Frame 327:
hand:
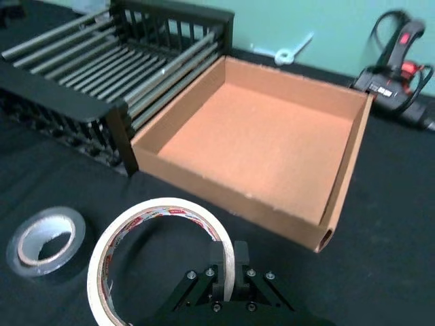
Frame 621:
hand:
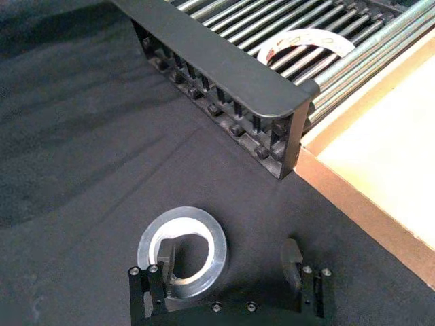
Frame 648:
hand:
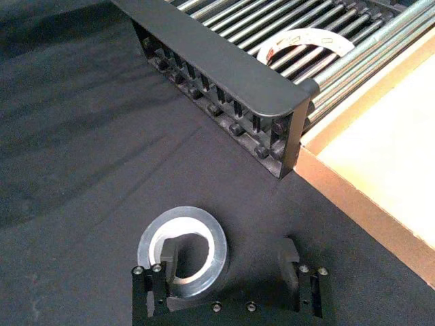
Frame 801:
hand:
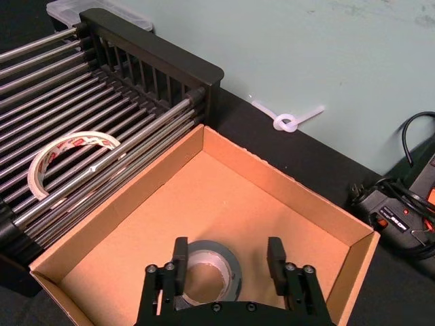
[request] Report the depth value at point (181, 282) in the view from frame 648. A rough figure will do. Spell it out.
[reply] One hundred sixty-one millimetres
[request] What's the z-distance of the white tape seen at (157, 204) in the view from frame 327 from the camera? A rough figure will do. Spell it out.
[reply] One hundred eighty-nine millimetres
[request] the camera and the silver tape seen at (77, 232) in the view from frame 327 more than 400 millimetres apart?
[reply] Nope
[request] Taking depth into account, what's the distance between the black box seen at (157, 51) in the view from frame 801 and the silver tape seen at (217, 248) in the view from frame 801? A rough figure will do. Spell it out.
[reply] Two hundred fourteen millimetres
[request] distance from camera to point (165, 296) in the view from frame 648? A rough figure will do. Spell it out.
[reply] One hundred forty-three millimetres
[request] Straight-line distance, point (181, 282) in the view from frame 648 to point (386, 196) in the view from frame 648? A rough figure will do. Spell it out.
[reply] One hundred fifty-five millimetres
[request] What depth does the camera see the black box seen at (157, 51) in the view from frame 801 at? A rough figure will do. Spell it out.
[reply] Two hundred eighty-eight millimetres
